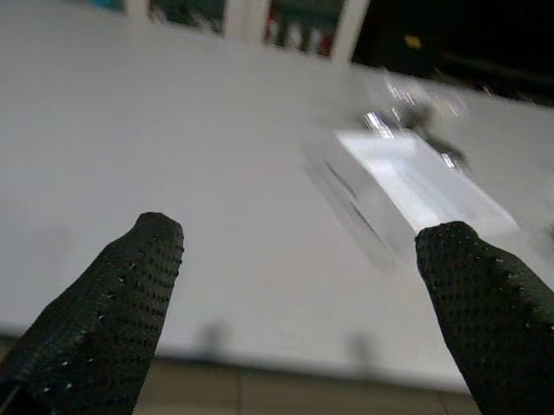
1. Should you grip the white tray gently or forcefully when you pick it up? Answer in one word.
Gently
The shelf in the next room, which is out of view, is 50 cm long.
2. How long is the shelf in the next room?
50 cm
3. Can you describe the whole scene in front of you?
My two black, textured gripper fingers reach over a white tabletop. A white, box-like tray sits towards the right, blurred by motion, with some shiny, unclear items just behind it. Beyond the table's far edge there are pale upright frames and a dark area, and a strip of tiled floor shows at the bottom.
4. Let me know the depth of the white tray at (415, 185). Answer in inches. Round it.
14
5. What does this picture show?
It shows a blurry view from between two black gripper fingers over a white table with a white tray and some shiny items on it.
